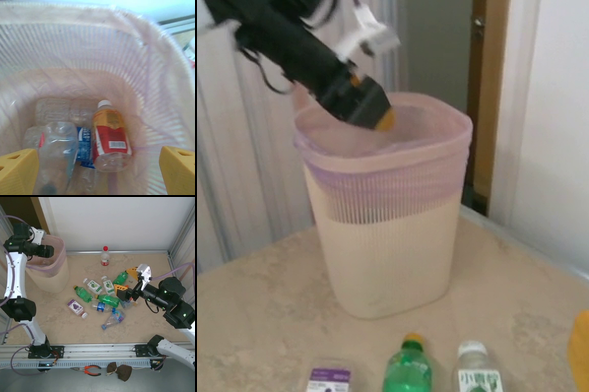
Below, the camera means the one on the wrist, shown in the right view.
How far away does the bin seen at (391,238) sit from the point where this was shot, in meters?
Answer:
0.565 m
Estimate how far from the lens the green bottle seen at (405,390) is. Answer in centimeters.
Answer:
49.7 cm
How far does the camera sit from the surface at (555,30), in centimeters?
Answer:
70.0 cm
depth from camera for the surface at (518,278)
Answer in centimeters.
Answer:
73.1 cm
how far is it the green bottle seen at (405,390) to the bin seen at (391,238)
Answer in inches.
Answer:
7.6 in
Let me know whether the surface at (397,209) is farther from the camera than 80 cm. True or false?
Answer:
false
